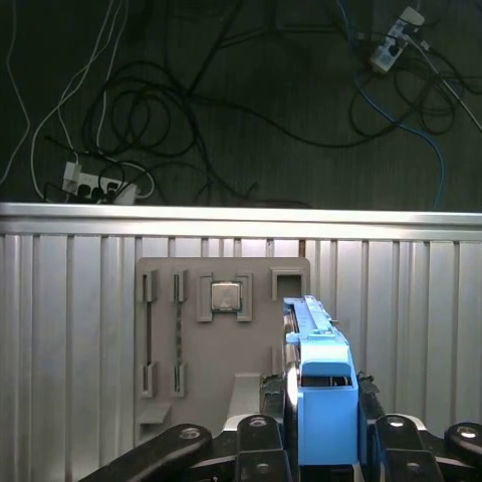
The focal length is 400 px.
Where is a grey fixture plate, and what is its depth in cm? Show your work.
Location: (214, 351)
Edges: (220, 425), (223, 257)
Span in the image = √((223 − 220)² + (425 − 257)²) = 168 px
Physical span ≈ 20.4 cm
Distance from the camera = focal length × physical span ÷ span in the image = 400 × 20.4 ÷ 168 = 48.6 cm
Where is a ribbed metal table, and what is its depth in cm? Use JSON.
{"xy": [460, 332], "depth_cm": 50.8}
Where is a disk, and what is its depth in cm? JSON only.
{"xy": [316, 351], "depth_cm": 14.1}
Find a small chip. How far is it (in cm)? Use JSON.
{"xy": [226, 295], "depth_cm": 46.6}
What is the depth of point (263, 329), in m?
0.481
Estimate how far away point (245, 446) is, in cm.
10.0
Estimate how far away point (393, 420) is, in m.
0.114
